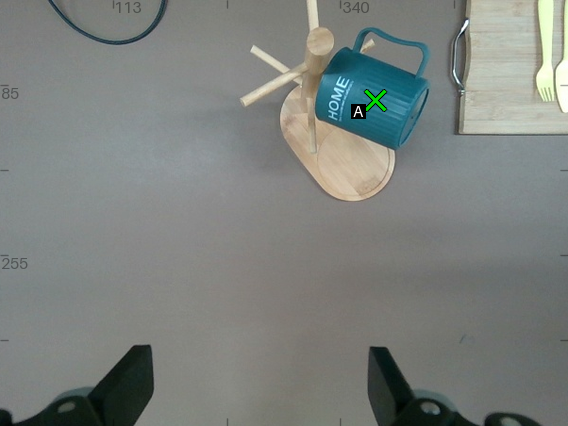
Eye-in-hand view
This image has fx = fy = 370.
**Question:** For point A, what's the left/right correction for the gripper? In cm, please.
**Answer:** Right by 10.1 cm

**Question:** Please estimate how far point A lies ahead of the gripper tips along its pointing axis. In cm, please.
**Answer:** 21.2 cm

